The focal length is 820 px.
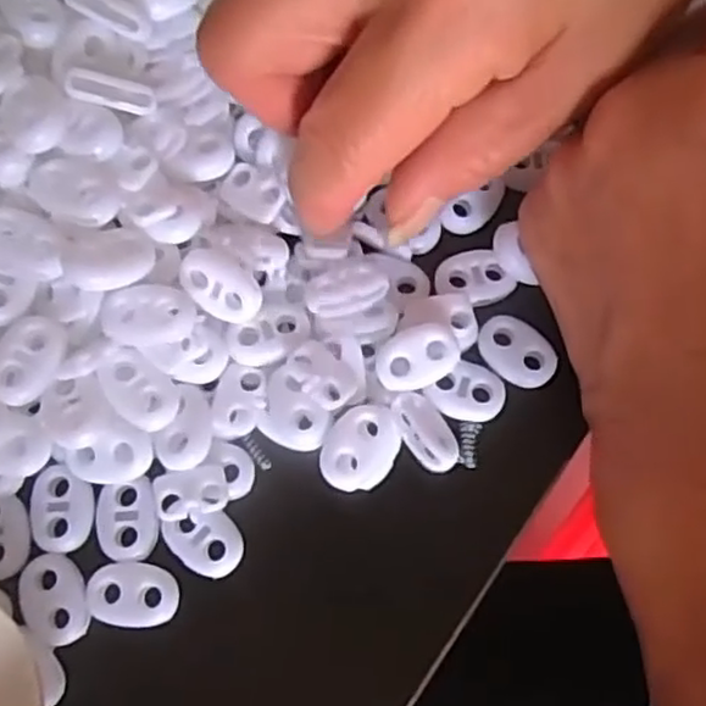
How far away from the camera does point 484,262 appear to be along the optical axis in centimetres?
22.8

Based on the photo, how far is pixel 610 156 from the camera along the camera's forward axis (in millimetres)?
173

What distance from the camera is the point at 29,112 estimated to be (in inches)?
7.91

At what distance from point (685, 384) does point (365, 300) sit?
0.266ft

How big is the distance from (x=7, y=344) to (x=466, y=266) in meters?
0.120

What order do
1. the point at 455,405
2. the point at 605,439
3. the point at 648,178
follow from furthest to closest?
the point at 455,405
the point at 605,439
the point at 648,178

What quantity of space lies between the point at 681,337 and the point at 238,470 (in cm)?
11.3

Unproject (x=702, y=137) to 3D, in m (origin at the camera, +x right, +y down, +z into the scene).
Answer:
(0.067, -0.041, 0.158)

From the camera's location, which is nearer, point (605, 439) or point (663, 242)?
point (663, 242)

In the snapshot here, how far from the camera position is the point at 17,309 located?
0.668 feet

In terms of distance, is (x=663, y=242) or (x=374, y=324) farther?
(x=374, y=324)

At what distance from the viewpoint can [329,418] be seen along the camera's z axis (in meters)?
0.208

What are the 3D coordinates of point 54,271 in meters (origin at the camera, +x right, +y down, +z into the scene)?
(-0.072, -0.020, 0.200)

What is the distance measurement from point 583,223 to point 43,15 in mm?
146

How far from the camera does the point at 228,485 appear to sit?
0.692 ft

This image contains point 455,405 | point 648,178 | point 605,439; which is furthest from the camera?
point 455,405

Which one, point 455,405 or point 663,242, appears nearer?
point 663,242

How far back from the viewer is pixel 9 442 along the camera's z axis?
0.199 m

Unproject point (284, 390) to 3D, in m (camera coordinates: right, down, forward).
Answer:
(-0.017, 0.010, 0.210)

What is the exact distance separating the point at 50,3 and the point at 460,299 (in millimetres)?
131

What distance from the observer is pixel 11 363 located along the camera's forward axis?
0.655 ft

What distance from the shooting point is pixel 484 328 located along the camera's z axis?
0.223 metres
